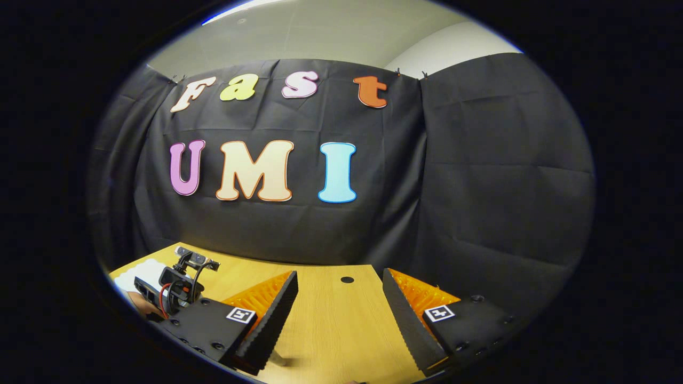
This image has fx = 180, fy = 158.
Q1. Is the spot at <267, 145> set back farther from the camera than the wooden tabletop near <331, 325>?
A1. yes

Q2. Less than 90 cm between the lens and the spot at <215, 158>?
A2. yes

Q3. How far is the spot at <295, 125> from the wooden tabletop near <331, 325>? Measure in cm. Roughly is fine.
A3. 89 cm

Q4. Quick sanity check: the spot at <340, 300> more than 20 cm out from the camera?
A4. yes

